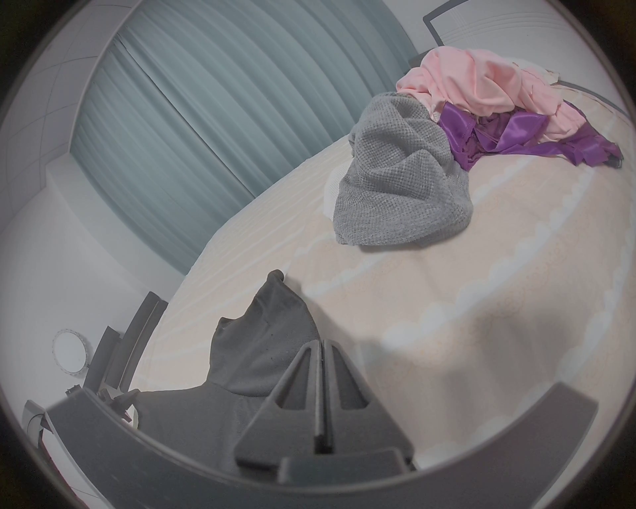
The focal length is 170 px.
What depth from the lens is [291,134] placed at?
3.515ft

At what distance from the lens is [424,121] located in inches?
4.79

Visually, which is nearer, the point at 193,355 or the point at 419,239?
the point at 419,239

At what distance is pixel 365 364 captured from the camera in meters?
0.10

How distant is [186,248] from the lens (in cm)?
166.1

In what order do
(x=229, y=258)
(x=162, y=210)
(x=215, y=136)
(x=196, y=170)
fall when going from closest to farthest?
(x=229, y=258) → (x=215, y=136) → (x=196, y=170) → (x=162, y=210)

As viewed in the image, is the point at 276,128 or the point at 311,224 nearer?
the point at 311,224

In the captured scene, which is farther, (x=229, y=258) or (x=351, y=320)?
(x=229, y=258)

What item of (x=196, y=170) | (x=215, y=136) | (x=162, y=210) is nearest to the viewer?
(x=215, y=136)

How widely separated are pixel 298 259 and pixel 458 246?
0.596 feet

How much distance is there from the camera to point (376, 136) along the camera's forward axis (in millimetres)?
134

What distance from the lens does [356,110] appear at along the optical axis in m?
0.97

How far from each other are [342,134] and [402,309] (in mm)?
1331

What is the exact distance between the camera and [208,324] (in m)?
0.27

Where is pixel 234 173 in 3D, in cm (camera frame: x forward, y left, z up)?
(121.5, 66.6, 65.2)

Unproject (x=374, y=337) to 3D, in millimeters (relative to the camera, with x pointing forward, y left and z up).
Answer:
(111, -40, -58)

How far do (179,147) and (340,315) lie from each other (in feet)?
5.53

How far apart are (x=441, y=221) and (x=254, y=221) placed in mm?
555

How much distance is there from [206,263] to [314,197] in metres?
0.56

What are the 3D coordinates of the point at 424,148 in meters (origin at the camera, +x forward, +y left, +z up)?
(0.124, -0.096, 0.096)

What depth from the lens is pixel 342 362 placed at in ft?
0.23

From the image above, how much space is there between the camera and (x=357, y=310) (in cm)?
13.4

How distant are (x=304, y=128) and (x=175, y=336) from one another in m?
1.34
